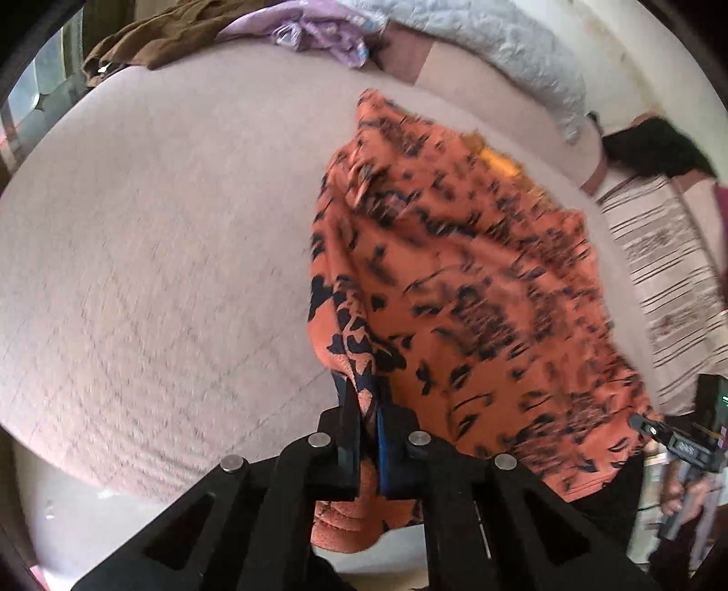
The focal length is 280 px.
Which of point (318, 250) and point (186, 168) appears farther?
point (186, 168)

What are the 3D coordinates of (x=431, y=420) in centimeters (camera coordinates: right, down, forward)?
(4.0, 6.3, 15.0)

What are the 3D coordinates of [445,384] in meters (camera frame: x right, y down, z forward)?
(0.054, 0.047, 0.173)

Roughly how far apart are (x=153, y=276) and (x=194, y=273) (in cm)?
3.3

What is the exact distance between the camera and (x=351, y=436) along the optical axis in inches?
3.06

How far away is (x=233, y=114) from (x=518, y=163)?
1.507 feet

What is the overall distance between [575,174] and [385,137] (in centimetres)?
75.3

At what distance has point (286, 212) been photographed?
0.208 metres

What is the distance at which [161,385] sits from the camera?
0.131m

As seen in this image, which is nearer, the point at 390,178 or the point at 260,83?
the point at 390,178

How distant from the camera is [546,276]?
276 mm

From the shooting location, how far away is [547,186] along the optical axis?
478mm

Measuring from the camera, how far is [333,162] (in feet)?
0.739

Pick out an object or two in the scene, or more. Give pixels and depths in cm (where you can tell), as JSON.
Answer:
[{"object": "striped cloth", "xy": [664, 272]}, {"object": "orange garment", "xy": [459, 282], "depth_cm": 22.0}, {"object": "lilac cloth", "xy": [318, 32]}, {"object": "brown cloth", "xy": [173, 41]}, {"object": "pale bed", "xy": [159, 254], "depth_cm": 15.8}, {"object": "pale grey quilt", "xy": [491, 41]}]

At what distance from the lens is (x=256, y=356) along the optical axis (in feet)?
0.524

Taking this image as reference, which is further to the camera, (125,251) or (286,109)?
(286,109)

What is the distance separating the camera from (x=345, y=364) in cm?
11.3
